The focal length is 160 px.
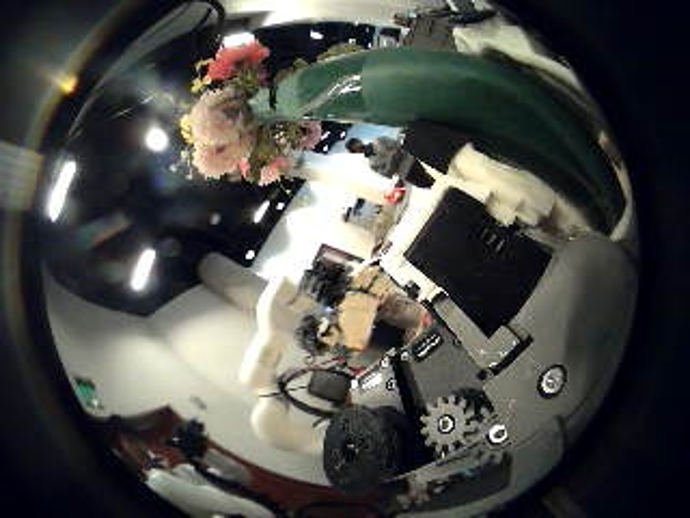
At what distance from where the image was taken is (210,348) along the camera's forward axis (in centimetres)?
159.0

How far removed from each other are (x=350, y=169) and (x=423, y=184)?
2473 mm

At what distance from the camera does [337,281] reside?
294 millimetres

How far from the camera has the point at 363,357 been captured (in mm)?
2419

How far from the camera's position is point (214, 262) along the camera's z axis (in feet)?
7.988

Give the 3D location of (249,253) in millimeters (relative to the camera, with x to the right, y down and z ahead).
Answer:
(-2301, -42, 3812)

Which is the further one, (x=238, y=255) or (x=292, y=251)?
(x=292, y=251)

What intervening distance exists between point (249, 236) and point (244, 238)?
156 millimetres

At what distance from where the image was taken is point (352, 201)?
4695 mm

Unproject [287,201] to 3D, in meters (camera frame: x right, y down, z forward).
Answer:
(-1.626, -1.678, 4.842)

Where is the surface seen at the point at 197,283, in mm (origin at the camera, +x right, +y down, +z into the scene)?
(-2848, 571, 2564)

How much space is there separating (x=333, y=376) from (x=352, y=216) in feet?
13.110

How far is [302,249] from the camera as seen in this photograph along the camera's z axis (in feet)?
14.473

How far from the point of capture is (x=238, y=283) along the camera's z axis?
7.745 ft

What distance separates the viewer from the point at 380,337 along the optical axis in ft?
7.874

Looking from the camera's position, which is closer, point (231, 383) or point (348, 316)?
point (348, 316)

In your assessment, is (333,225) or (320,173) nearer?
(320,173)

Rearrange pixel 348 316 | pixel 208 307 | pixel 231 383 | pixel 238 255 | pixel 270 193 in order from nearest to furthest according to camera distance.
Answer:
pixel 348 316 < pixel 231 383 < pixel 208 307 < pixel 238 255 < pixel 270 193

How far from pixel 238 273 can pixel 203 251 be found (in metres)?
1.132

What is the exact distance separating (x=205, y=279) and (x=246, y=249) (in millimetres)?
1655

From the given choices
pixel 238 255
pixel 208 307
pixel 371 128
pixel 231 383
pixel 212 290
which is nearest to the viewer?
pixel 231 383

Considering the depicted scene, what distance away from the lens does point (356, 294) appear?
0.290 metres

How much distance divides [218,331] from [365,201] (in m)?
4.643
